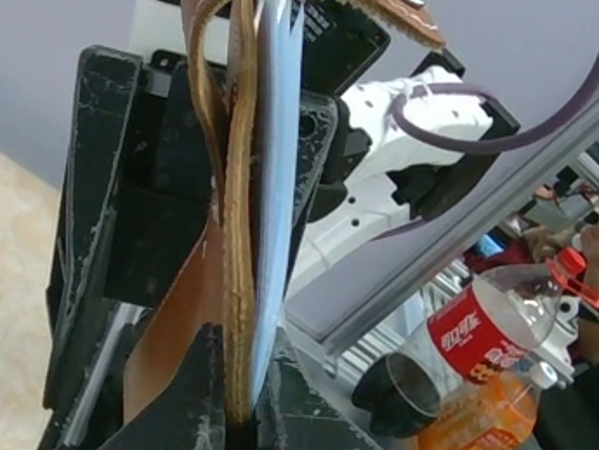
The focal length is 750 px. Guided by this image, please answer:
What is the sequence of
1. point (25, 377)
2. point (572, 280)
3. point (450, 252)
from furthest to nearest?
point (450, 252), point (572, 280), point (25, 377)

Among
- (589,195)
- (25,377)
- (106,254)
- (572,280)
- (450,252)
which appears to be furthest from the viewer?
(589,195)

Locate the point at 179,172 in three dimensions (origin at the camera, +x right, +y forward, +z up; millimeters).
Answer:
(-46, 281, 20)

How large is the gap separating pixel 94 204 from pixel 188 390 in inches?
6.20

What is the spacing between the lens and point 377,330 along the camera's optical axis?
1.093 m

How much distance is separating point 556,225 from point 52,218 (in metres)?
0.722

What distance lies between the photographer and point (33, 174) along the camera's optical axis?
861 millimetres

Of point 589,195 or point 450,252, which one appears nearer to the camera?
point 450,252

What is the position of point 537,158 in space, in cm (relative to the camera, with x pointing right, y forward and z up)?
(27.4, 89.7, 7.6)

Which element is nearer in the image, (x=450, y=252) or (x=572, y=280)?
(x=572, y=280)

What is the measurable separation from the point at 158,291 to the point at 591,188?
941 mm

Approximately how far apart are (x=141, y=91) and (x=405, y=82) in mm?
319

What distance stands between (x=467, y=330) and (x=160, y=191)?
66.4cm

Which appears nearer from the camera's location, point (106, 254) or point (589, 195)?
point (106, 254)

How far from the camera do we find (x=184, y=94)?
0.895 ft

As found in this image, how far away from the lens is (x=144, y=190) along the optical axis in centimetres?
27.8

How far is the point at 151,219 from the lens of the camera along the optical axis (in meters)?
0.283

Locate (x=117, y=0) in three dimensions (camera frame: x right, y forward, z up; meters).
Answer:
(-0.203, 0.823, 0.248)

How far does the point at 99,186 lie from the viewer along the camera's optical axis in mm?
254

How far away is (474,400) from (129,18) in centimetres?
62.6

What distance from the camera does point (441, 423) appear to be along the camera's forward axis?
977mm

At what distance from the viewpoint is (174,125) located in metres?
0.275

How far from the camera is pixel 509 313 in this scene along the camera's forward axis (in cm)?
88.7
